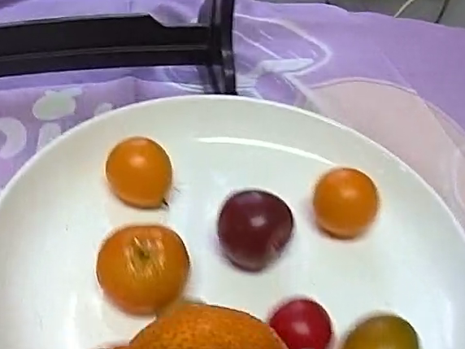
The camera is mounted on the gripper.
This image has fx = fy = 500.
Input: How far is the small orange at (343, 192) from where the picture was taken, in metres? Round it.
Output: 0.26 metres
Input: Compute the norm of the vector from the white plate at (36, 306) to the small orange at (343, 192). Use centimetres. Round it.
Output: 17 centimetres
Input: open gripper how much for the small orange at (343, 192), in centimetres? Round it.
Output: 4 centimetres
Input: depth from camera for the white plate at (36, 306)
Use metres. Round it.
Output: 0.23 metres
